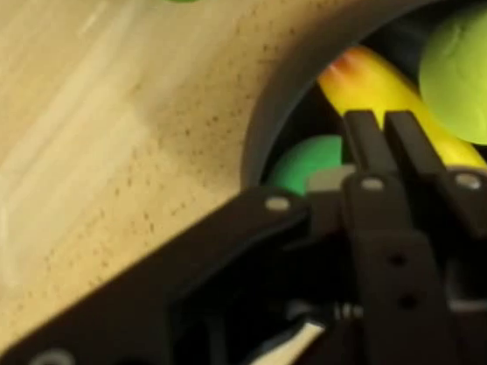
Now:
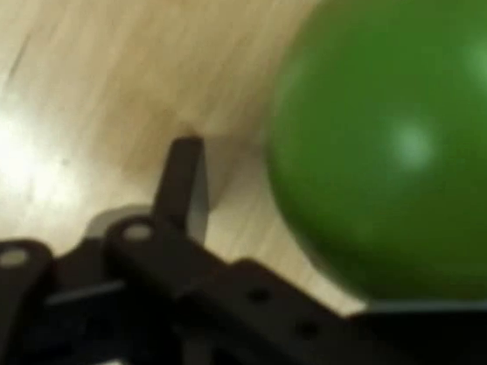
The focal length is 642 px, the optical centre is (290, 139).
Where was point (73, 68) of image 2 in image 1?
out of view
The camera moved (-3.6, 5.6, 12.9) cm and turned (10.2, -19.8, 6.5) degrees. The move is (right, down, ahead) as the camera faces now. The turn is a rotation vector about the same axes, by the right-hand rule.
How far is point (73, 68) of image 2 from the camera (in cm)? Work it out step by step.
In image 1: out of view, so can't triangulate
Estimated depth ≈ 15.2 cm
